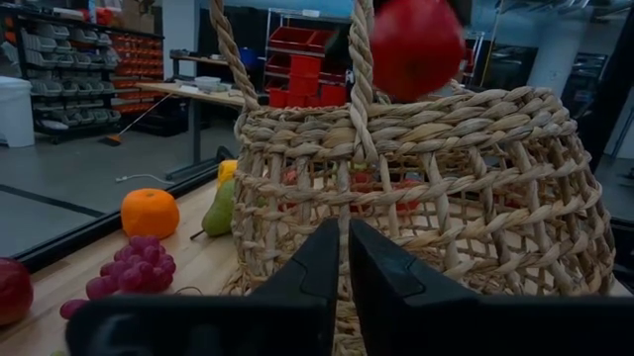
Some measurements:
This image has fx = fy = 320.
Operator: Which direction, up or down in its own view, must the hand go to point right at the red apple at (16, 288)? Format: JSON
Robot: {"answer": "down"}
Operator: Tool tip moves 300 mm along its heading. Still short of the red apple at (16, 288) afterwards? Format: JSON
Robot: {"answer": false}
